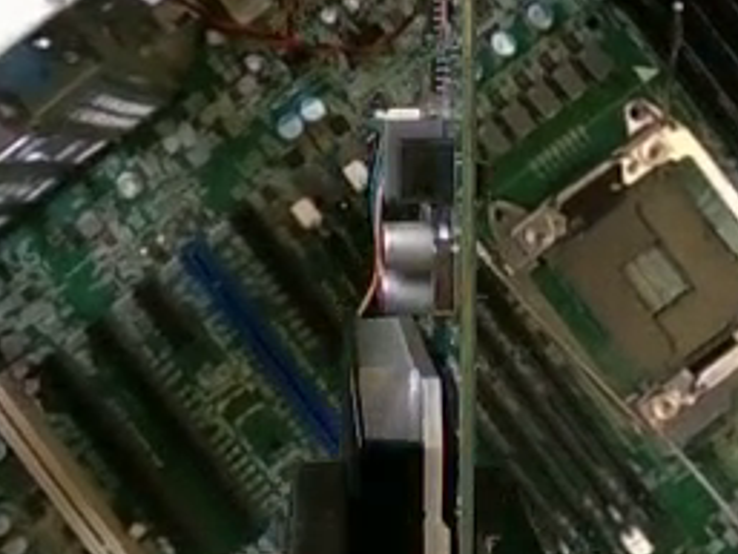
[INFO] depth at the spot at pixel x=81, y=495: 37.2cm.
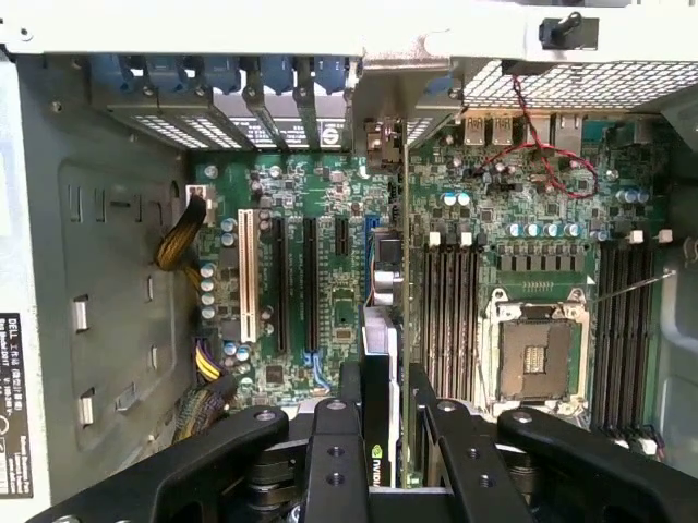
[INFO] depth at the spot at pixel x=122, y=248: 19.9cm.
